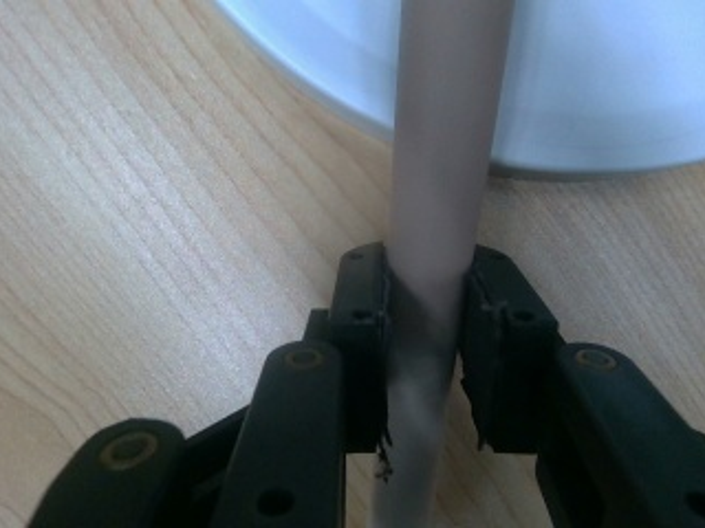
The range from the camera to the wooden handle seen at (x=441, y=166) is 7.3 cm.
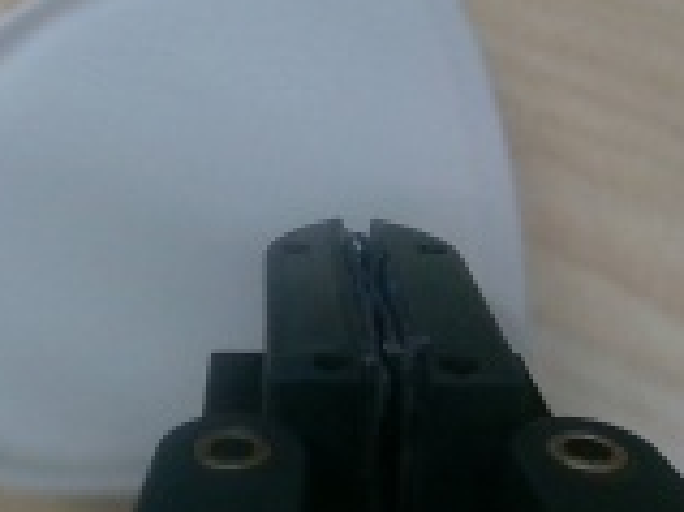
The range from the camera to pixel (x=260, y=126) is 14.9 cm.
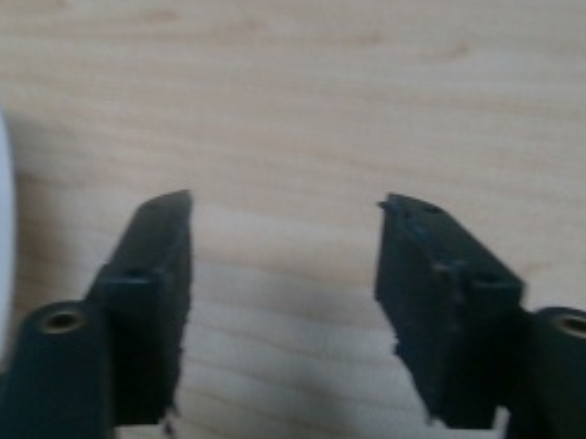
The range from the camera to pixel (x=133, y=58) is 19.7 cm.
